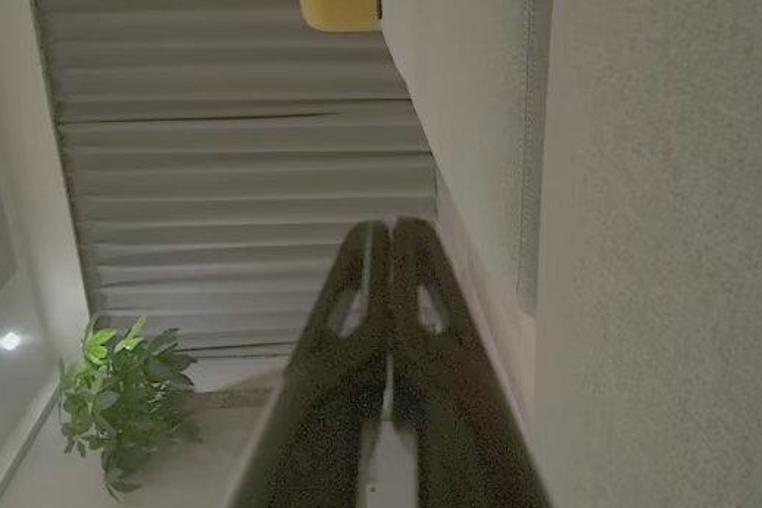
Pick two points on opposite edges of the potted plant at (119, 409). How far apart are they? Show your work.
True size ≈ 60.7 cm
Opposite edges: (63, 415), (191, 402)
Size in pixels = sqrt((191 - 63)^2 + (415 - 402)^2) = 129 px
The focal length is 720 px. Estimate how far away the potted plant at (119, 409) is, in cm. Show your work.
Depth = focal length * true size / size in pixels = 720 * 60.7 / 129 = 338.8 cm
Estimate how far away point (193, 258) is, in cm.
426.4
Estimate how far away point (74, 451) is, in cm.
364.1
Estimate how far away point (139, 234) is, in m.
4.204
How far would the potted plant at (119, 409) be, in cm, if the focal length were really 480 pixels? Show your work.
Depth = focal length * true size / size in pixels = 480 * 60.7 / 129 = 225.9 cm
